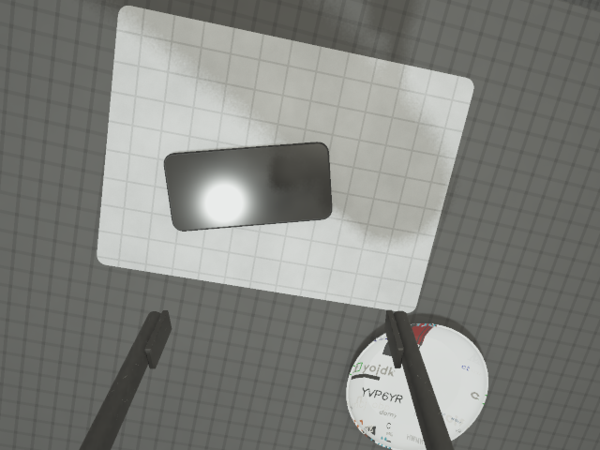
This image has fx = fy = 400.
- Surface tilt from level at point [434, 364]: 0°
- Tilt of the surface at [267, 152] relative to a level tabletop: 2°
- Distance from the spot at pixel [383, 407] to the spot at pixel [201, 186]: 0.315 m
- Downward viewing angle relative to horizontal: 77°
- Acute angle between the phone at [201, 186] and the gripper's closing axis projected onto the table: 4°
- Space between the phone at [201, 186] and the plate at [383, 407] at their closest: 0.135 m
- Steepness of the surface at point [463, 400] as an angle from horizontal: 29°
